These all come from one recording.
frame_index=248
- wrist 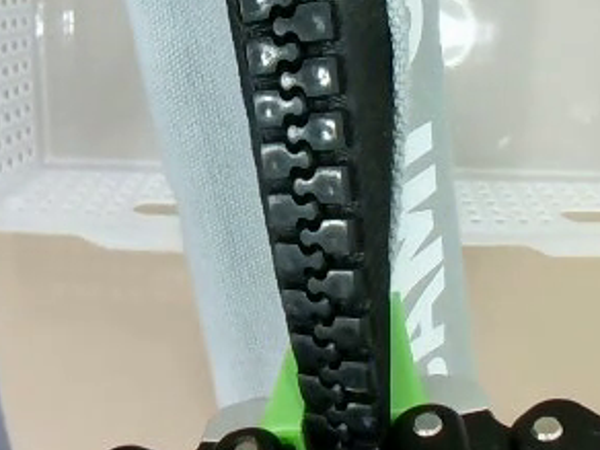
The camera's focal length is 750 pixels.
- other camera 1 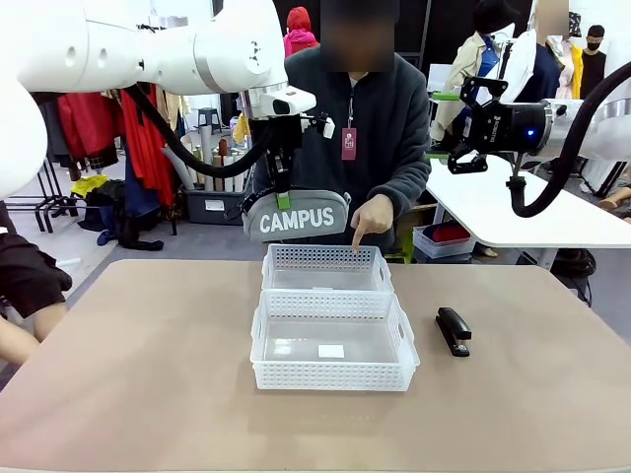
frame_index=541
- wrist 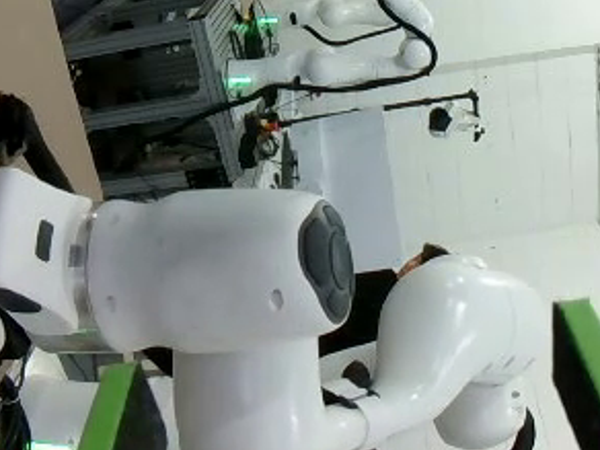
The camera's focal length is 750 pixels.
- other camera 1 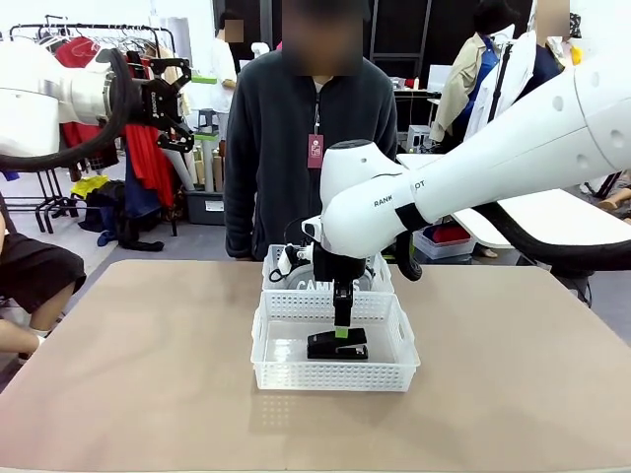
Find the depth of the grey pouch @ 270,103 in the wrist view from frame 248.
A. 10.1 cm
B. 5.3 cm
A.
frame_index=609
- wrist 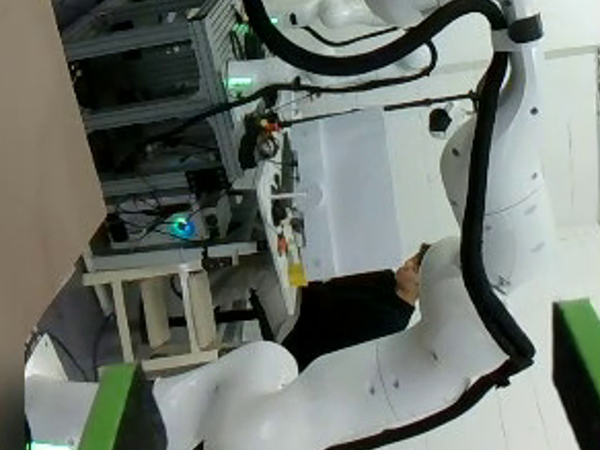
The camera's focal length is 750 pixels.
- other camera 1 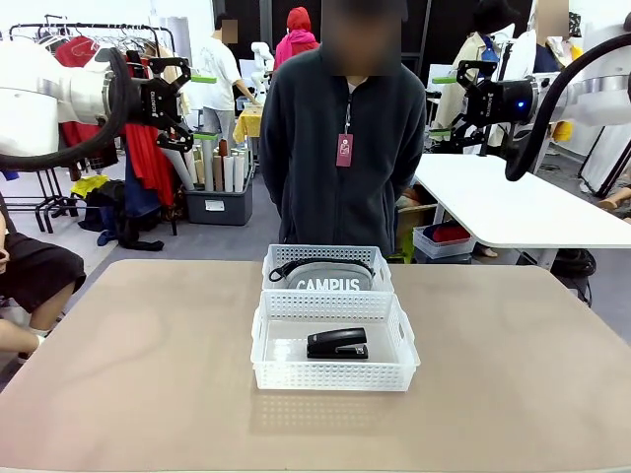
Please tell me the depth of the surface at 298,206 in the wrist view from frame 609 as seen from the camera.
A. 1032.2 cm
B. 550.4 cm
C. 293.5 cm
C.
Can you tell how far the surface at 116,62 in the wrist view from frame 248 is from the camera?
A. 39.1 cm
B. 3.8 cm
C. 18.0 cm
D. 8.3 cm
A.
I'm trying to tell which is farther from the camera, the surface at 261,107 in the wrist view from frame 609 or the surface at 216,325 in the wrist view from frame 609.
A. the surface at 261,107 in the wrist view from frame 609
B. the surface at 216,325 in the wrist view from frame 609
B.
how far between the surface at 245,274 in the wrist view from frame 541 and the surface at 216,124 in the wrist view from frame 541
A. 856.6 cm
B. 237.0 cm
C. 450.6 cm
B.
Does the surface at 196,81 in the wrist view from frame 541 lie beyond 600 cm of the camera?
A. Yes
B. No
B.
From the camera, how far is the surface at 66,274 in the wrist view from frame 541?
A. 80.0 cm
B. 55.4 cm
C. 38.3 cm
C.
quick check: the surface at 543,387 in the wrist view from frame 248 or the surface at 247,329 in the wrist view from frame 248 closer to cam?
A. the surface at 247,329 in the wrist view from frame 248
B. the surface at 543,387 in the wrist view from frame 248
A.
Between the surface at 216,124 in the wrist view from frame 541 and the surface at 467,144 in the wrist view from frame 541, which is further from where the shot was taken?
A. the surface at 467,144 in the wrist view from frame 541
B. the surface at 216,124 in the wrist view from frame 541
A.
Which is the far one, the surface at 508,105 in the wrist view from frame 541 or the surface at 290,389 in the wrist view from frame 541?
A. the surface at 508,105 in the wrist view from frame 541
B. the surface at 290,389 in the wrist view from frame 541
A.
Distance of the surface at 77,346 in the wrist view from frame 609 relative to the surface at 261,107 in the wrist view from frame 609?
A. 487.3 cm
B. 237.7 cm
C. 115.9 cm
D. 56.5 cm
C.
